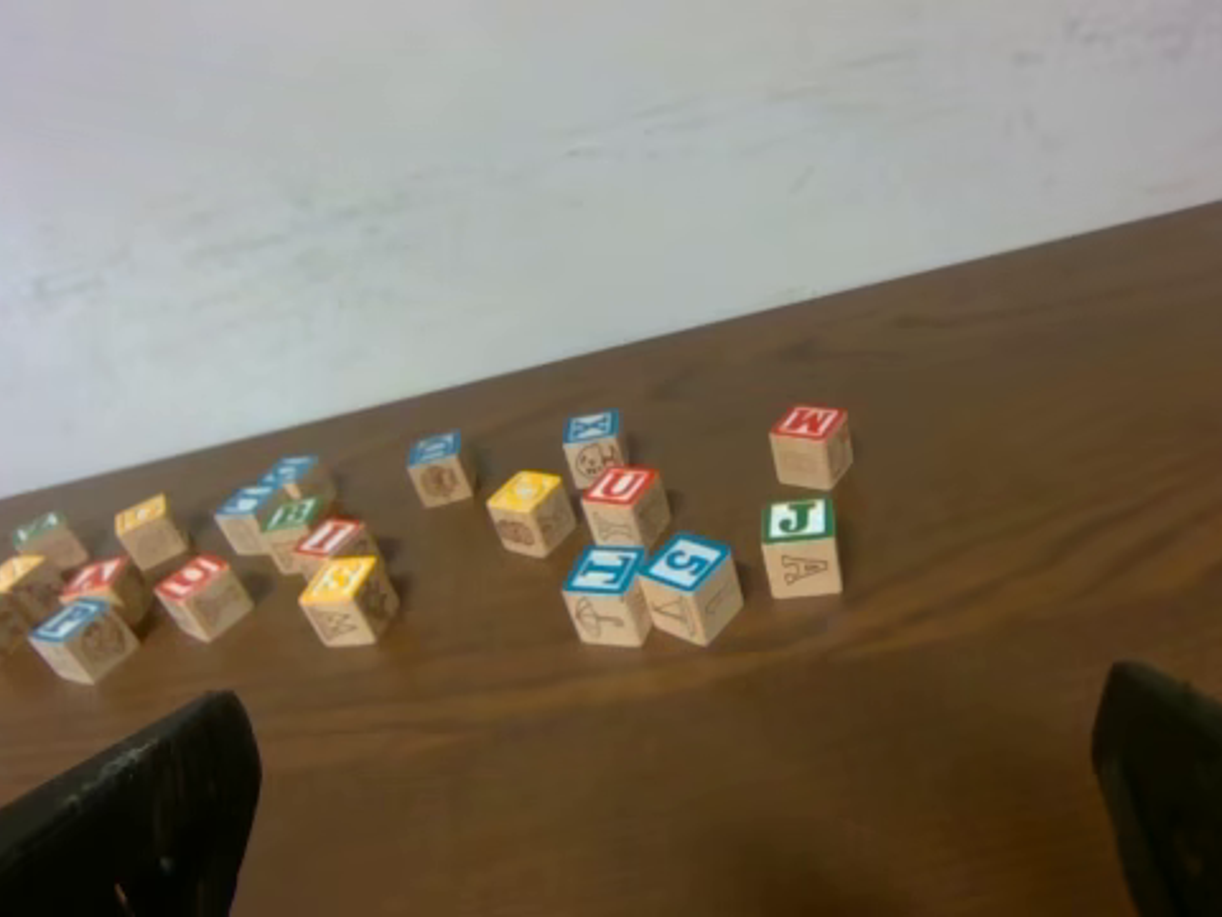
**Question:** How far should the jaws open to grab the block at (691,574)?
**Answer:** 4.3 centimetres

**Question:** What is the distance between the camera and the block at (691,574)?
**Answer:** 33.5 centimetres

